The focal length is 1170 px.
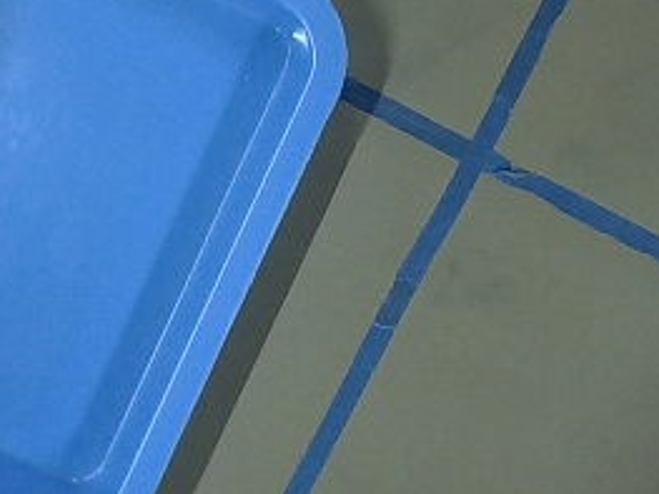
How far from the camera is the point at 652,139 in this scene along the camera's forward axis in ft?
1.592

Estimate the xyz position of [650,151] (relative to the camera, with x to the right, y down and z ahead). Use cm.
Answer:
(13.6, -4.0, 48.6)

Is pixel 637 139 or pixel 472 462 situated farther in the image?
pixel 472 462

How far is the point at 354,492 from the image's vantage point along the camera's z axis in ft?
1.719

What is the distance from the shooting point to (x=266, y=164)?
0.469 m

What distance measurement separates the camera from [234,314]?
1.574 feet

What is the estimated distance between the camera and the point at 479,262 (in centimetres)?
50.0

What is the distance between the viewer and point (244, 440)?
1.711 ft

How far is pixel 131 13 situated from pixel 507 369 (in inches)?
8.69

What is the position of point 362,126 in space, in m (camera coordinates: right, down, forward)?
(0.014, -0.051, 0.491)

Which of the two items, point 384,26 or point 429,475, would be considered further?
point 429,475

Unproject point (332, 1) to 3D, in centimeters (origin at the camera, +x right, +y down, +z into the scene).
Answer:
(0.1, -10.2, 48.1)

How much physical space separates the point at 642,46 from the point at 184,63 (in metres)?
0.193

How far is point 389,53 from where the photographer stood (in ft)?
1.588

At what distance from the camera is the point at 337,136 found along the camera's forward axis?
0.492m

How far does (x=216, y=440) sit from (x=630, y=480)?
18.2 centimetres

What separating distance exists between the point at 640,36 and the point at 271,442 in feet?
0.775

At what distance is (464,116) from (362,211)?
0.196 ft

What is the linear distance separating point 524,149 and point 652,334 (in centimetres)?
9.9

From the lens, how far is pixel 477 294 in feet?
1.650
